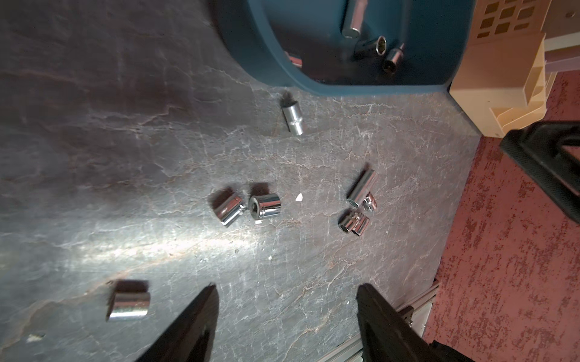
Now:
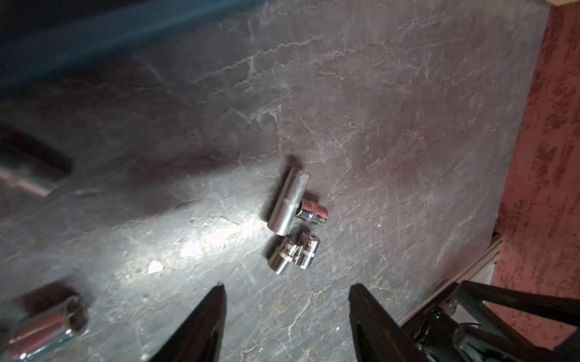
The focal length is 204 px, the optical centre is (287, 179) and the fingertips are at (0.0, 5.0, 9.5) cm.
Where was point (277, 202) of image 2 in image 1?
[357, 187]
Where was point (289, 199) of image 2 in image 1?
[367, 186]
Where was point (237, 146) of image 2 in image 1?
[352, 146]
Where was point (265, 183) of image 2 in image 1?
[353, 173]
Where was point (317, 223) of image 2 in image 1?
[369, 210]
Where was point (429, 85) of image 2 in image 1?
[427, 153]
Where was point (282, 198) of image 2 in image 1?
[361, 185]
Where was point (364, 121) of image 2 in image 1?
[398, 159]
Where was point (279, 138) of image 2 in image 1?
[366, 150]
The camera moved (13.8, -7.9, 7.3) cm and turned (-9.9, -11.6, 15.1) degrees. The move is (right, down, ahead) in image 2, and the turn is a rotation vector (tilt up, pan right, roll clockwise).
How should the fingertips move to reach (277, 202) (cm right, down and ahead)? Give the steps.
Match in image 1: (357, 187)
Lens distortion: small
Corrected for the turn = (357, 187) rotated by (9.9, 11.6, -15.1) degrees = (403, 124)
Parallax in x = 403 − 277 = 126 px
Pixels from centre = 403 − 287 = 116 px
Depth = (focal length × move right − pixels from centre × move ahead) ÷ parallax = (204 × 13.8 − 116 × 7.3) ÷ 126 = (2815.2 − 846.8) ÷ 126 = 1968.4 ÷ 126 = 15.6 cm
Right of the camera ≈ -0.7 cm
Down from the camera ≈ 1.6 cm
Offset = (right, down, depth) − fingertips = (-0.7, 1.6, 15.6) − (0.0, 5.0, 9.5) = (-0.7, -3.4, 6.1) cm
Between the fingers? no
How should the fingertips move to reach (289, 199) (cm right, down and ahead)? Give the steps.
Match in image 1: (367, 186)
Lens distortion: small
Corrected for the turn = (367, 186) rotated by (9.9, 11.6, -15.1) degrees = (415, 120)
Parallax in x = 415 − 289 = 126 px
Pixels from centre = 415 − 287 = 128 px
Depth = (focal length × move right − pixels from centre × move ahead) ÷ parallax = (204 × 13.8 − 128 × 7.3) ÷ 126 = (2815.2 − 934.4) ÷ 126 = 1880.8 ÷ 126 = 14.9 cm
Right of the camera = (x − centre x) × depth ÷ focal length = (289 − 287) × 14.9 ÷ 204 = 0.1 cm
Down from the camera = (y − centre y) × depth ÷ focal length = (199 − 179) × 14.9 ÷ 204 = 1.5 cm
Offset = (right, down, depth) − fingertips = (0.1, 1.5, 14.9) − (0.0, 5.0, 9.5) = (0.1, -3.5, 5.4) cm
Between the fingers? no
